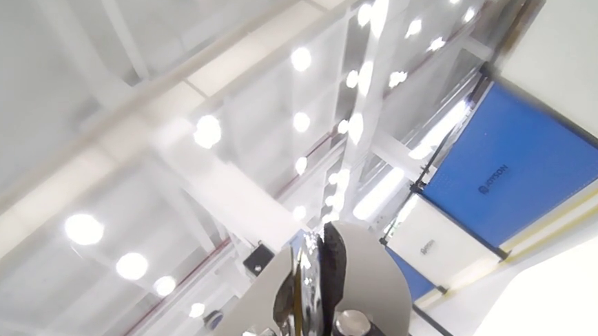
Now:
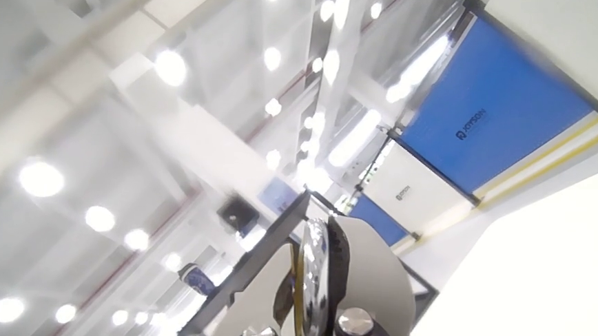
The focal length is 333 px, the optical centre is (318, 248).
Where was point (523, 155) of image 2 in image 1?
[549, 209]
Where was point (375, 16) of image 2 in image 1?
[396, 83]
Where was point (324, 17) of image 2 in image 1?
[349, 85]
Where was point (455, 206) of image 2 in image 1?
[480, 259]
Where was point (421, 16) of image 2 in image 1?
[442, 81]
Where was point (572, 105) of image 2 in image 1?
[595, 160]
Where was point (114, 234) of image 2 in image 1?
[144, 281]
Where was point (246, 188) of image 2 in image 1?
[272, 240]
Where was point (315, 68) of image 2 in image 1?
[341, 130]
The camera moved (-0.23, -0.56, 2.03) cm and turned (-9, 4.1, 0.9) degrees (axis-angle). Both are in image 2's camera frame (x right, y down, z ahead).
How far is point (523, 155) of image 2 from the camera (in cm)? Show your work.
Match in image 1: (549, 209)
Lens distortion: too large to triangulate
Estimated depth ~ 250.6 cm
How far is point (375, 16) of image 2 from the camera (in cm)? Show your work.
Match in image 1: (396, 83)
Lens distortion: small
Without the rotation = (396, 83) rotated by (9, -4.1, -0.9) degrees = (374, 14)
Parallax in y = 14 - 16 = -2 px, too small to triangulate
Estimated depth ~ 539.9 cm
